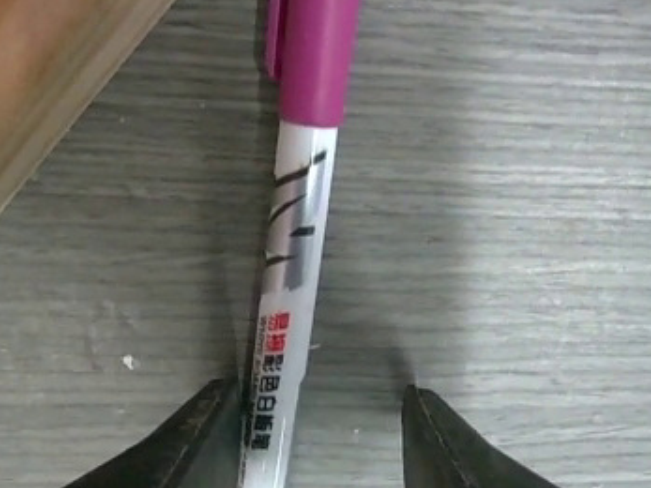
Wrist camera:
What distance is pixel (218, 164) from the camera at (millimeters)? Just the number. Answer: 134
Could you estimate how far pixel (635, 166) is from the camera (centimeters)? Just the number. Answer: 14.0
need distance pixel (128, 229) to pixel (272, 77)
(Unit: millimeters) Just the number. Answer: 39
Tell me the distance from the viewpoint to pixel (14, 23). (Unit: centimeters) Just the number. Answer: 7.6
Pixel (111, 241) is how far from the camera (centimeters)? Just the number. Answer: 13.6
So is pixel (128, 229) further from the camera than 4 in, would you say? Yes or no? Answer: yes
